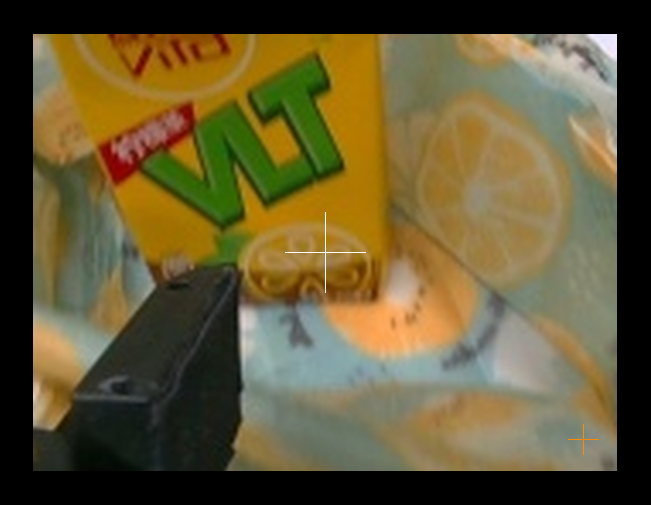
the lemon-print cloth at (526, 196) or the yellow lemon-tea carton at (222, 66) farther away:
lemon-print cloth
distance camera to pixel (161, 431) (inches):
3
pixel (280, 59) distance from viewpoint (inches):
6
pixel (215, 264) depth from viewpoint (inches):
8
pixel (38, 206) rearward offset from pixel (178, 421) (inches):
5
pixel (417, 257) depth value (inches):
9
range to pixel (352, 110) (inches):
6
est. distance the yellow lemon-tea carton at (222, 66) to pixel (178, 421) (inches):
4
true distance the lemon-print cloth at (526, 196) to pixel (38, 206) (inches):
5
